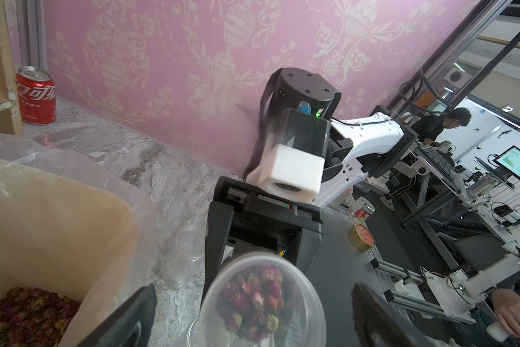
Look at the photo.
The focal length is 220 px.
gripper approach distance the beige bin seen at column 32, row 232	10.9cm
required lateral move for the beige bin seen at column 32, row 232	left
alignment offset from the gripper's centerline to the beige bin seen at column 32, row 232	22.7cm left; 6.3cm down
